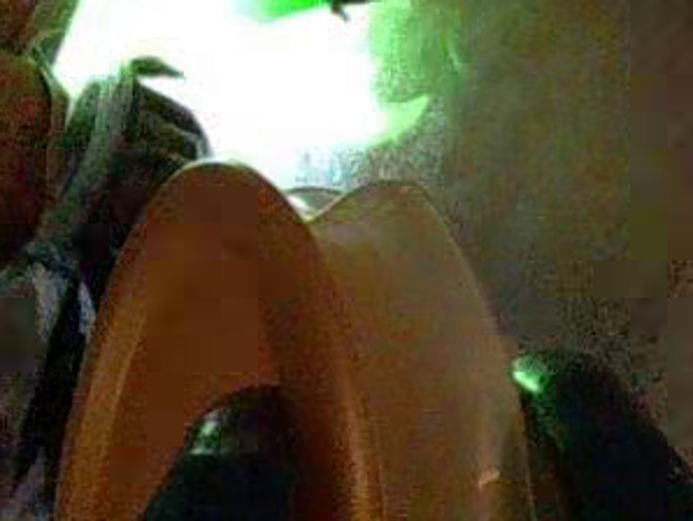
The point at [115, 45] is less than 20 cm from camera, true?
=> No.
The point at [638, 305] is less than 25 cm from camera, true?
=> Yes.
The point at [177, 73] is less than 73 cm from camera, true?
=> Yes.
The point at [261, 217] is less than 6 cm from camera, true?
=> No.
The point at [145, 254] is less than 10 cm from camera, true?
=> No.
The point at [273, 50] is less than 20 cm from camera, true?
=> No.
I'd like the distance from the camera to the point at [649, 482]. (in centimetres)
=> 7.3 cm.
